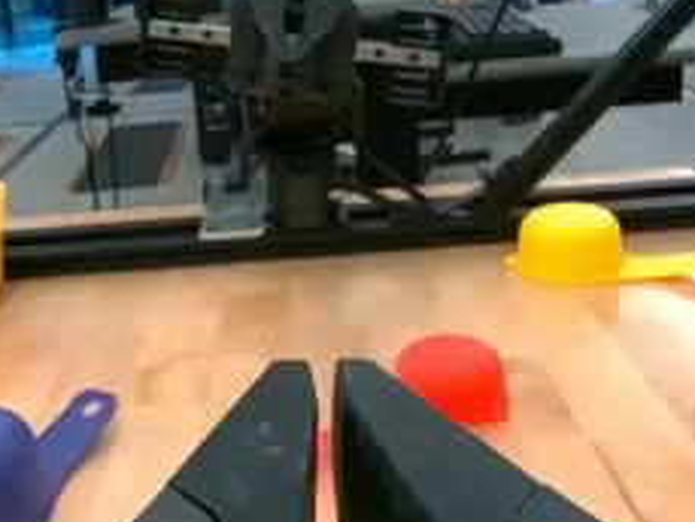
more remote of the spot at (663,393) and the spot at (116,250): spot at (116,250)
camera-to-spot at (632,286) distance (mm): 671
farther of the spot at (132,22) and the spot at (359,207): spot at (132,22)
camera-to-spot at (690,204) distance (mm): 783
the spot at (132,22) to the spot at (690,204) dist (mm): 693
